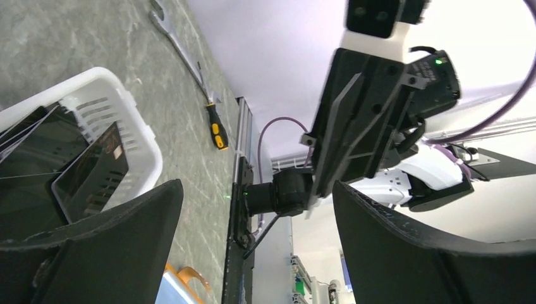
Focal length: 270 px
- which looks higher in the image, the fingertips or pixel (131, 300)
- the fingertips
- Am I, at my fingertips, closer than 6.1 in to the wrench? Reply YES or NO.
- NO
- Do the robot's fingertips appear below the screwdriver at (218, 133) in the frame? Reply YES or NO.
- YES
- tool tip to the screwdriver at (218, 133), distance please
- 13.9 in
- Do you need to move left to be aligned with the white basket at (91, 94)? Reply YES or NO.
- YES
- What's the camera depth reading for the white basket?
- 8.9 in
